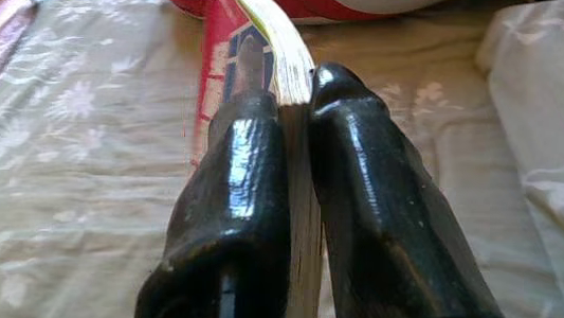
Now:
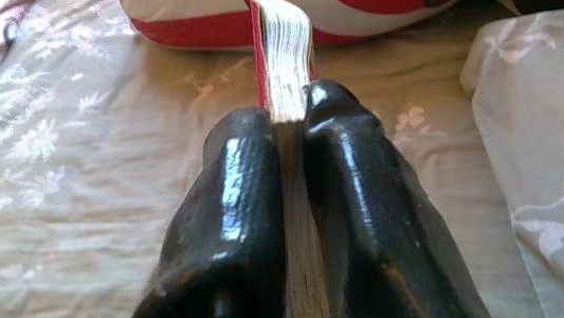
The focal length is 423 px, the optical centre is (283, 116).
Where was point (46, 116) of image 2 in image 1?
[80, 78]
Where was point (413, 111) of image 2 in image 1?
[431, 87]
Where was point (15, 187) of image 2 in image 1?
[59, 142]
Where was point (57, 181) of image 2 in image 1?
[99, 138]
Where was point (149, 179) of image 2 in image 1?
[187, 139]
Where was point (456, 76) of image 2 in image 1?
[472, 56]
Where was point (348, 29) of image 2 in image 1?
[373, 7]
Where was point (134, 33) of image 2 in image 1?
[161, 2]
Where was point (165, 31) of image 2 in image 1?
[196, 1]
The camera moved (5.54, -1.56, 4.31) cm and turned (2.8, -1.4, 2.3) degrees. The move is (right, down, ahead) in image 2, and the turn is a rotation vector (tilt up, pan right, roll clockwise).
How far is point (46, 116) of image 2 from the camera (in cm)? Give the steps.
Same point in image 1: (80, 78)
Lens distortion: small
With the camera's turn undone = (80, 78) rotated by (-2.8, 1.4, -2.3) degrees = (92, 107)
Disparity in x = 92 - 46 = 46 px
Pixels from centre = 92 - 283 = -191 px
Depth = (focal length · move right - pixels from centre · move ahead) / disparity = (423 · 5.54 - (-191) · 4.31) / 46 = (2343.42 - (-823.21)) / 46 = 3166.63 / 46 = 68.8 cm
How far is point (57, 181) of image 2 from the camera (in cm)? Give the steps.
Same point in image 1: (99, 138)
Lens distortion: small
With the camera's turn undone = (99, 138) rotated by (-2.8, 1.4, -2.3) degrees = (112, 166)
Disparity in x = 112 - 57 = 55 px
Pixels from centre = 112 - 283 = -171 px
Depth = (focal length · move right - pixels from centre · move ahead) / disparity = (423 · 5.54 - (-171) · 4.31) / 55 = (2343.42 - (-737.01)) / 55 = 3080.43 / 55 = 56.0 cm
